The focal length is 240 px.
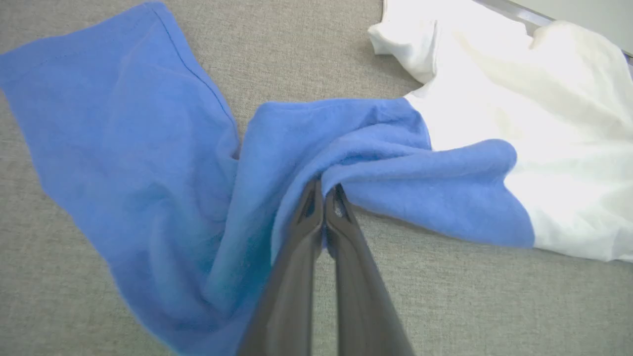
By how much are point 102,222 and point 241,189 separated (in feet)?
0.237

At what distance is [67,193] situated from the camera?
4.73 inches

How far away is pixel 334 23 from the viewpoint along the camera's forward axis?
201 mm

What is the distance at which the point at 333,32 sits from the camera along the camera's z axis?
196mm

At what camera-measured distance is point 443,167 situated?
5.46 inches

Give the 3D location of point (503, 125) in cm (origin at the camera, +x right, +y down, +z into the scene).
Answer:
(15.4, -3.5, 19.4)

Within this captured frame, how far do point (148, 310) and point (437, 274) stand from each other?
0.160m

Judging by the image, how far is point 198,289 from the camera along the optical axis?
125mm

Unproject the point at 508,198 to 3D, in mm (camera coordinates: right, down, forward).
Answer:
(130, 20, 159)

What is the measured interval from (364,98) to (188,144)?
122 millimetres

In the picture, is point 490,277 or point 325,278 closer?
point 325,278

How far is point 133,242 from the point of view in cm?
11.9

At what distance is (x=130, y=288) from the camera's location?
114 mm

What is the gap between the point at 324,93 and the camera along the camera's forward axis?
0.566 ft

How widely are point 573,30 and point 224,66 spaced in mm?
353

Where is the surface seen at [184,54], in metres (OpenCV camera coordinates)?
(-0.084, -0.073, 0.154)

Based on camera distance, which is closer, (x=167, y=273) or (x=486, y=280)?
(x=167, y=273)

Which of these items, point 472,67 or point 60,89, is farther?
point 472,67

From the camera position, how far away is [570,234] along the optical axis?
16.7cm

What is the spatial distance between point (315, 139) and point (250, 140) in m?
0.039

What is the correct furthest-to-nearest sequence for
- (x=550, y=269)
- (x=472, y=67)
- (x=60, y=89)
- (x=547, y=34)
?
(x=547, y=34), (x=472, y=67), (x=550, y=269), (x=60, y=89)

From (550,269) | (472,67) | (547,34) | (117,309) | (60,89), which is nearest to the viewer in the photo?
(117,309)

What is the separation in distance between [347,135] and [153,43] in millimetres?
136
